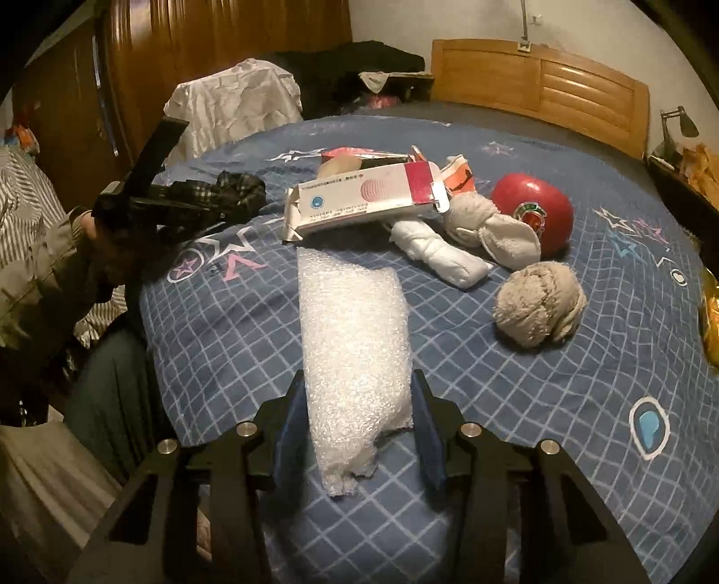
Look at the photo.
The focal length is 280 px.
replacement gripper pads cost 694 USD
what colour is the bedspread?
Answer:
Blue
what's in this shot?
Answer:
A gripper's jaws are around a bubble-wrapped item on a bed, with a carton, rolled-up cloths and a red round object behind it, and a person holding another device at the left.
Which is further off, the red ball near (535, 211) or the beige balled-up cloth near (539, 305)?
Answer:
red ball
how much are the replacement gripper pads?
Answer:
694 USD
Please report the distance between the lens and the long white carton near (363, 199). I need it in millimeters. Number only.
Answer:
219
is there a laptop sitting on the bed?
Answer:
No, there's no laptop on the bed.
